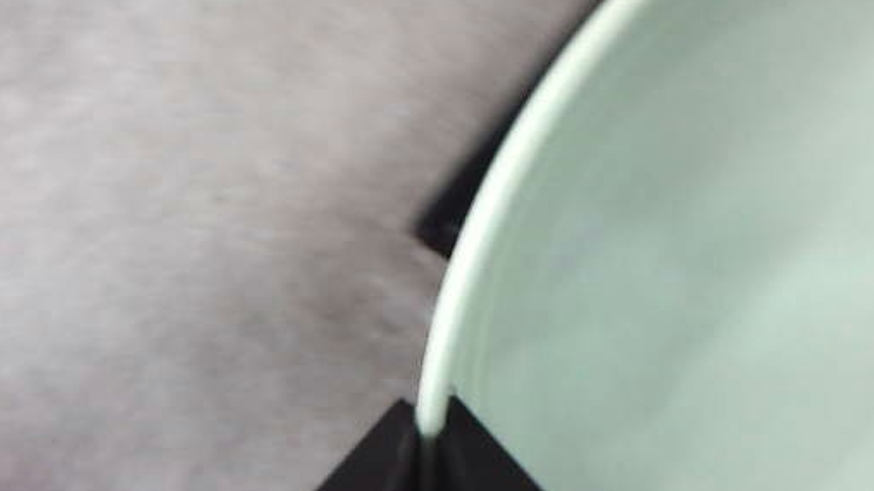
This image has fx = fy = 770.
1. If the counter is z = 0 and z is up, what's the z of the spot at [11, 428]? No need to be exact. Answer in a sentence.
It's 0 inches up.
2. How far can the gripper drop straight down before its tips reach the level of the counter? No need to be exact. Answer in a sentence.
I'd estimate 8 inches.
